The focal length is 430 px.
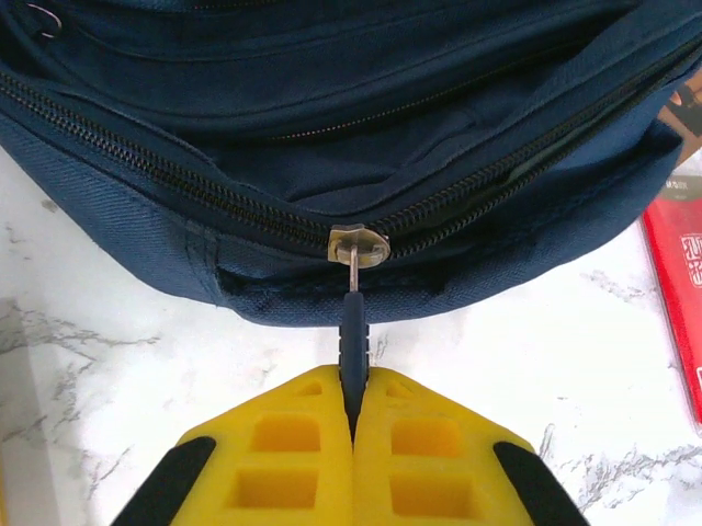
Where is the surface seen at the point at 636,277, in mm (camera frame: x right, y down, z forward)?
(179, 10, 265)

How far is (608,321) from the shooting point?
0.247 metres

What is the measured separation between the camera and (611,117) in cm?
11.2

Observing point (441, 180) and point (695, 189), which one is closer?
point (441, 180)

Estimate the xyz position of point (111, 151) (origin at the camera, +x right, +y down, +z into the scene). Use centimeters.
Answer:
(-5.4, -2.5, 9.6)

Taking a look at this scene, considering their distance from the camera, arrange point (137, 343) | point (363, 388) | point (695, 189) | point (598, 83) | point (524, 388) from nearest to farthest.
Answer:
point (363, 388)
point (598, 83)
point (137, 343)
point (524, 388)
point (695, 189)

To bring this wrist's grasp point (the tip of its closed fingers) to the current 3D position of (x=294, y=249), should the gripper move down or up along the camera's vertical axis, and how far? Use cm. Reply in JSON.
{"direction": "up", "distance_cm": 3.3}

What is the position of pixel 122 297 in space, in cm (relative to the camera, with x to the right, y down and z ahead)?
(-8.2, 1.3, 15.4)

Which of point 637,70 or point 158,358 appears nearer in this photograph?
point 637,70

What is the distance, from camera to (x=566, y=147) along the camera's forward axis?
0.112 meters

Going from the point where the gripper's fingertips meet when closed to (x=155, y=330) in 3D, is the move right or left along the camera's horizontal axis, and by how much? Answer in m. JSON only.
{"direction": "left", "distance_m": 0.072}

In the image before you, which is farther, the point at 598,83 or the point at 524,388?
the point at 524,388

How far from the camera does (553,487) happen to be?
0.054 meters

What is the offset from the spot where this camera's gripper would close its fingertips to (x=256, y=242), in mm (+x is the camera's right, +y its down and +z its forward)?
(-24, -34, 9)

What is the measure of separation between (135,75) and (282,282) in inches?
4.15

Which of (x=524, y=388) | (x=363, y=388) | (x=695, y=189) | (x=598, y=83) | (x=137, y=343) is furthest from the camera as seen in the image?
(x=695, y=189)

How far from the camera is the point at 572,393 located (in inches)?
8.87

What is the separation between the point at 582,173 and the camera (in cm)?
12.7

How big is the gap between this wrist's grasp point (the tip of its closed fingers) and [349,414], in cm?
2.2

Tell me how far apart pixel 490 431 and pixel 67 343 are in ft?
0.464

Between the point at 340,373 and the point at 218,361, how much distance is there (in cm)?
9.1

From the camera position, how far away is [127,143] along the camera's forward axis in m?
0.096

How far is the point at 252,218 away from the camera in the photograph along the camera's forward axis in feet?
0.332

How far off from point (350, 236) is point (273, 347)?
89 mm

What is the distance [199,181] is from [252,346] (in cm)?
8.7

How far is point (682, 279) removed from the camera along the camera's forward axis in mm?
271

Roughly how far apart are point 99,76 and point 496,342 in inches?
8.12
